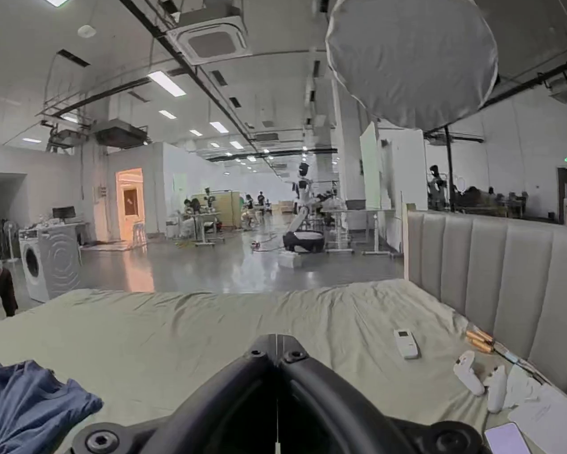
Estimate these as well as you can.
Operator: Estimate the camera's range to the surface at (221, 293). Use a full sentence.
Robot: The camera sees the surface at (221, 293) at a depth of 1.17 m.
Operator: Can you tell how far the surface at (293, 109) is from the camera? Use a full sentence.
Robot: The depth of the surface at (293, 109) is 8.05 m.
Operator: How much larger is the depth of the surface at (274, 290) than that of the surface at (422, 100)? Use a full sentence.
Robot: The offset in depth of the surface at (274, 290) relative to the surface at (422, 100) is 1.58 m.
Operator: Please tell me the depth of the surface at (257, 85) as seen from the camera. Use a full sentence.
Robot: The surface at (257, 85) appears at a camera distance of 7.32 m.
